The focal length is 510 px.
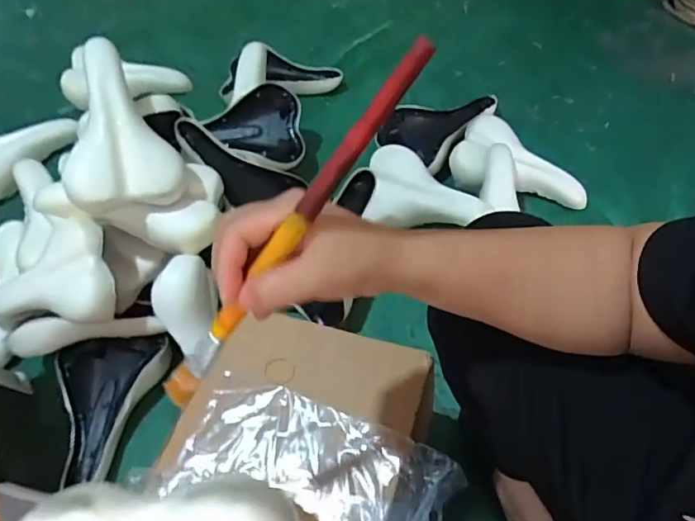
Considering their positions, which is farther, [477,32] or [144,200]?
[477,32]

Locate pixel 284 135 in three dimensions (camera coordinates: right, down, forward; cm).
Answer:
(-12.1, -24.9, 104.7)

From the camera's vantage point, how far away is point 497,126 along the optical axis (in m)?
0.982

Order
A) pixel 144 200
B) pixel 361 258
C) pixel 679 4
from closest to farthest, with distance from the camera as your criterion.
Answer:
pixel 361 258, pixel 144 200, pixel 679 4

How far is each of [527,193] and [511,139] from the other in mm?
108

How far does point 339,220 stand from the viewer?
0.321 meters

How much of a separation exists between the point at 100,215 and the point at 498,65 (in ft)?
3.017

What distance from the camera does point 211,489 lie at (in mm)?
292

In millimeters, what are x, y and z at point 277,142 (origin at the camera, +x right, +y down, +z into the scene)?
(-128, -224, 993)

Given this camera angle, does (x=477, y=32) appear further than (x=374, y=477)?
Yes

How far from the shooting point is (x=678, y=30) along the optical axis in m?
1.148

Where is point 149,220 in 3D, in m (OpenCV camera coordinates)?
(-0.293, -0.060, 0.809)

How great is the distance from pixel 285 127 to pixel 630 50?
808 millimetres

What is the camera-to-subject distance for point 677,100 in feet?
3.440

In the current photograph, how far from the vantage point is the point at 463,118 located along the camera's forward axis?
3.409ft

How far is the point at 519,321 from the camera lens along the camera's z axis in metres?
0.357

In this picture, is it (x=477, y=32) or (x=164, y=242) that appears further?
(x=477, y=32)

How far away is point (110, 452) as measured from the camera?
75.7 cm

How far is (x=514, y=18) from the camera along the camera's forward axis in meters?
1.249

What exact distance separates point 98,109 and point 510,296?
2.057ft

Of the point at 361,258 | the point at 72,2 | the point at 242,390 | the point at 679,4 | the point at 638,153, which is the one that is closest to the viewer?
the point at 361,258

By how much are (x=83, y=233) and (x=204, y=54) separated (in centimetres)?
67.9

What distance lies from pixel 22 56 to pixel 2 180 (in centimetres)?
39.6
